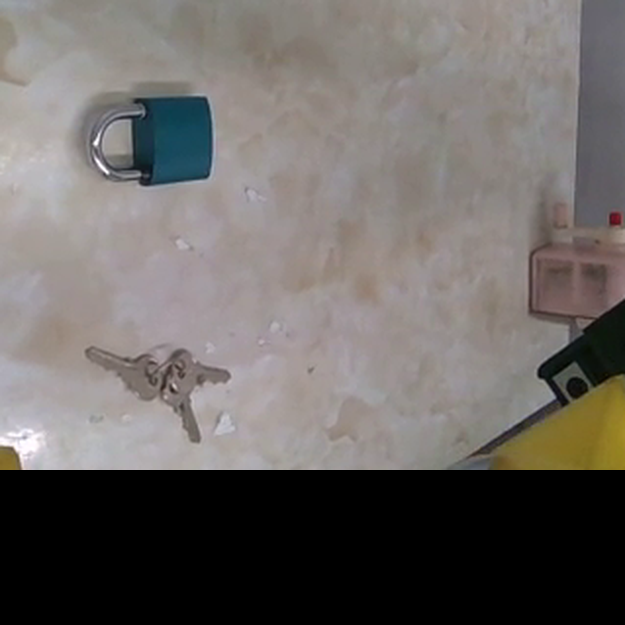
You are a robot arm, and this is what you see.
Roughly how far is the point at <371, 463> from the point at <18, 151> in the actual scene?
Estimated: 31.3 centimeters.
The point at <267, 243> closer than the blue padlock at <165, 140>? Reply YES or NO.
NO
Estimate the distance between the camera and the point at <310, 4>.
That's 41.1 centimeters.
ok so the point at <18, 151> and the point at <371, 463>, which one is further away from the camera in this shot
The farther one is the point at <371, 463>.
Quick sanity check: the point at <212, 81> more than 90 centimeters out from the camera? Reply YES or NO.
NO
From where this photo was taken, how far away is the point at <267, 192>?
That's 39.6 centimeters.
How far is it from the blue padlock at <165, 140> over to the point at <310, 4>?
Looks like 13.7 centimeters.
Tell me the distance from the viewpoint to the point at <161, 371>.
It's about 34.5 centimeters away.
